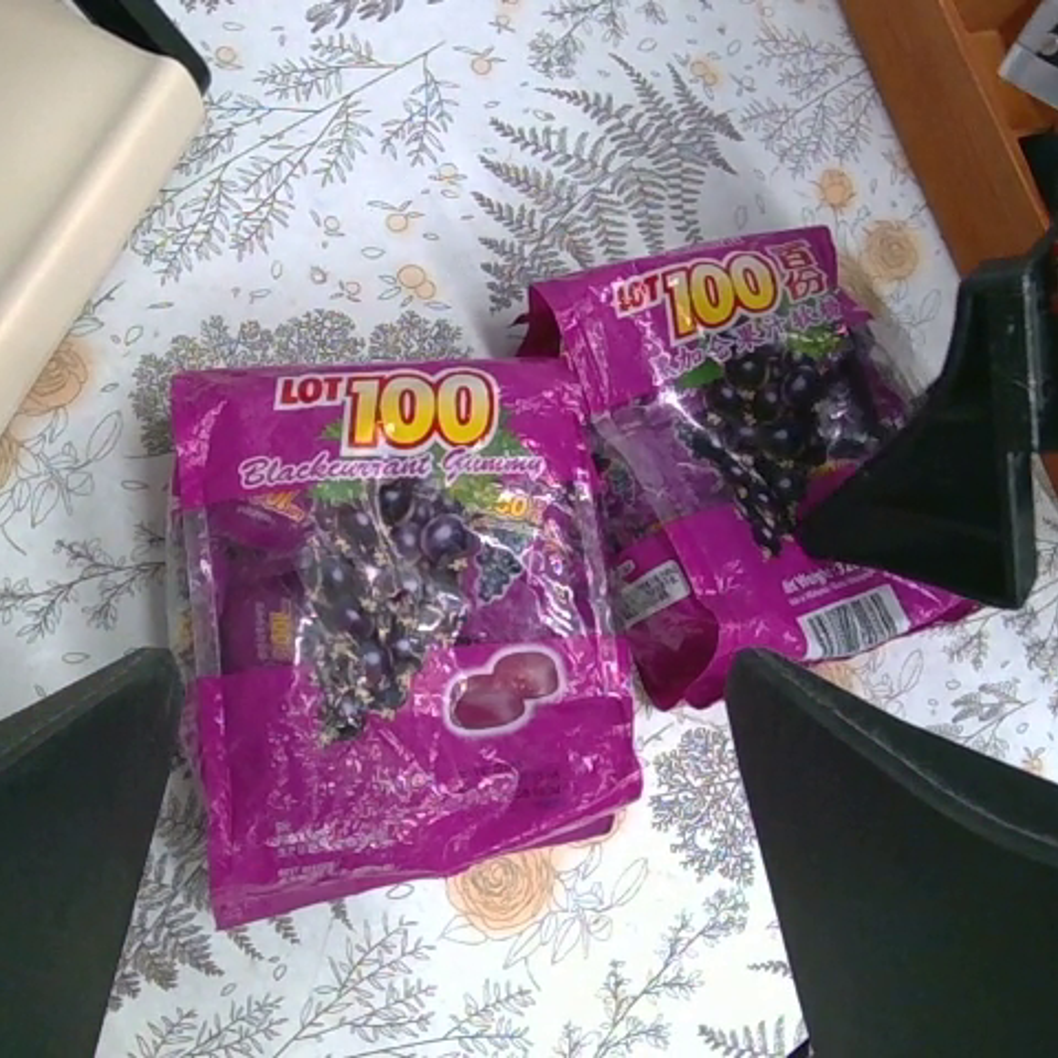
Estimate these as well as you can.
the magenta bag at (x=411, y=666)_width (cm) ... 12.5
viewer distance to the magenta bag at (x=411, y=666) (cm) ... 27.7
